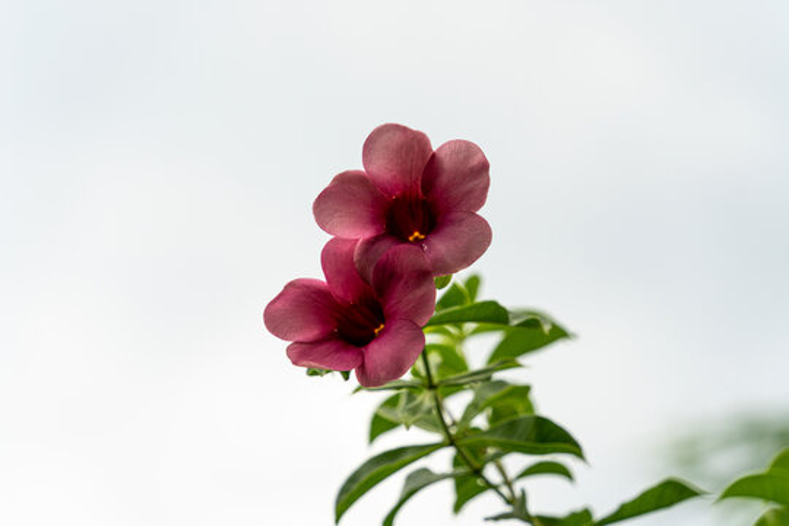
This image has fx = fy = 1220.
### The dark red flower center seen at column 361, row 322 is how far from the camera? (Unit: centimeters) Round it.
48 centimeters.

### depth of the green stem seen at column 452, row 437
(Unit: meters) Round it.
0.54 meters.

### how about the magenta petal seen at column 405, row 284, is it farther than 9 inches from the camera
Yes.

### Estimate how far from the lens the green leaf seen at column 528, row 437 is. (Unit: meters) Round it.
0.52 meters.

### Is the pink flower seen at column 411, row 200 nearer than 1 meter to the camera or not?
Yes.

